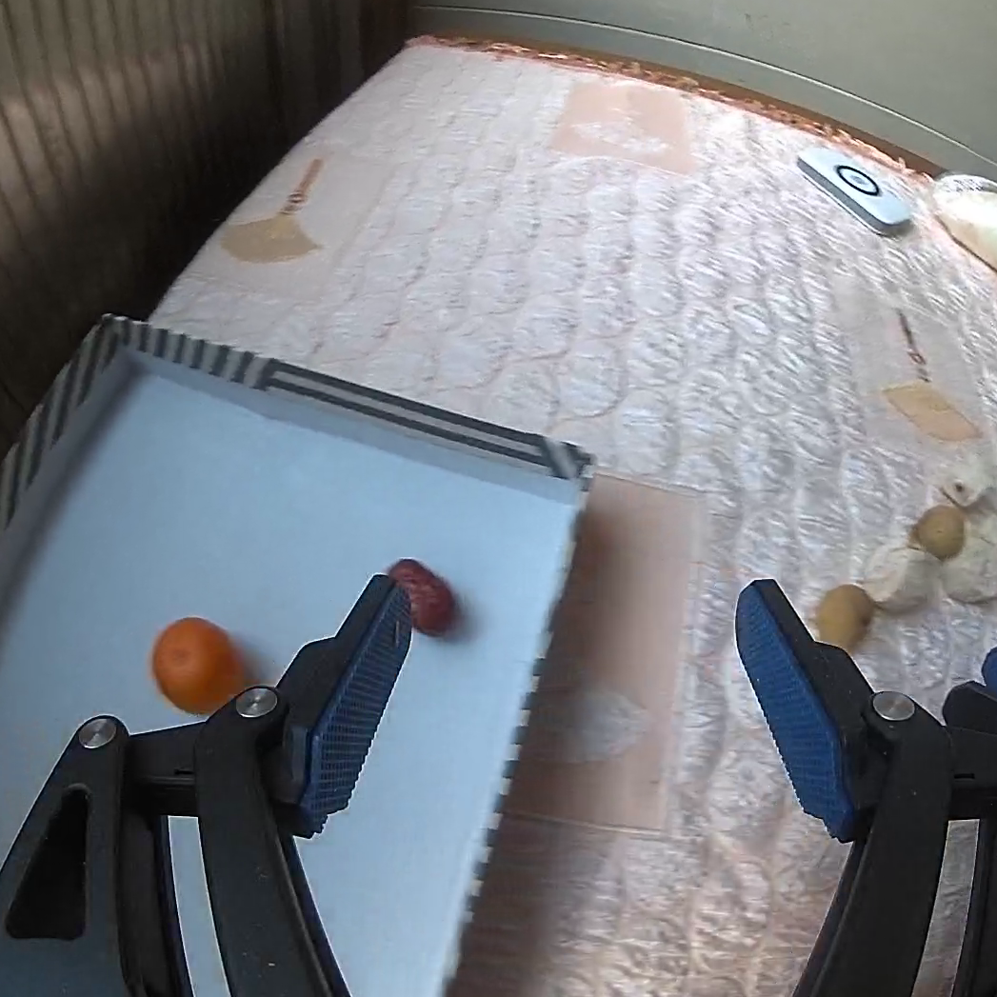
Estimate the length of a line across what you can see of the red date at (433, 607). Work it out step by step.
Real span ≈ 2.8 cm
Endpoints: (410, 559), (446, 635)
Span in the image = √((446 - 410)² + (635 - 559)²) = 84 px
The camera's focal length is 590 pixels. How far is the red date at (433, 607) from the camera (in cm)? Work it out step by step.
Depth = focal length · real span / span in the image = 590 · 2.8 / 84 = 19.7 cm
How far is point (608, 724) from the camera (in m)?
0.184
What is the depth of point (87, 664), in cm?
15.5
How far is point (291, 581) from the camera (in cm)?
19.1
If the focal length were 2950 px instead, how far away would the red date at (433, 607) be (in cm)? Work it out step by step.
Depth = focal length · real span / span in the image = 2950 · 2.8 / 84 = 98.3 cm
